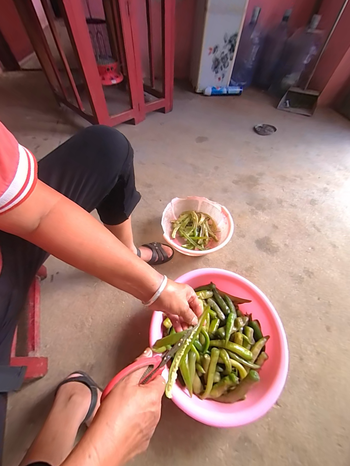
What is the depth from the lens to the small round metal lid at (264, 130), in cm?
130.6
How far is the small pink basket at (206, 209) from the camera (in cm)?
77.2
